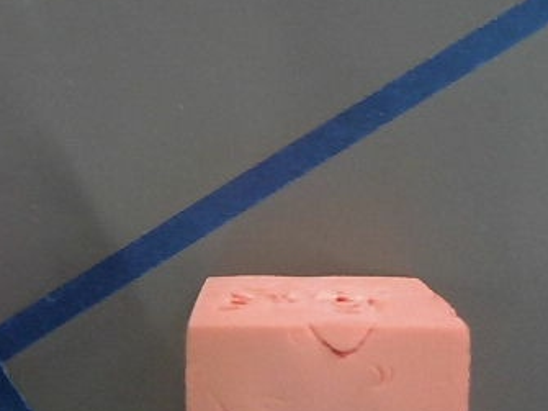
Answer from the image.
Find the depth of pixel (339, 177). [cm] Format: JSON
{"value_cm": 22.1}
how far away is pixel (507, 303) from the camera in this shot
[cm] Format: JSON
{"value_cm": 22.5}
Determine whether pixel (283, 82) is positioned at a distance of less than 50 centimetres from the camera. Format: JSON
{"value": true}
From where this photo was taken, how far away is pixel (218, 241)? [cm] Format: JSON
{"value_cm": 22.2}
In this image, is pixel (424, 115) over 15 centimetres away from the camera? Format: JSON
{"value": true}
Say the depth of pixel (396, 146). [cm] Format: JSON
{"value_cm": 22.0}
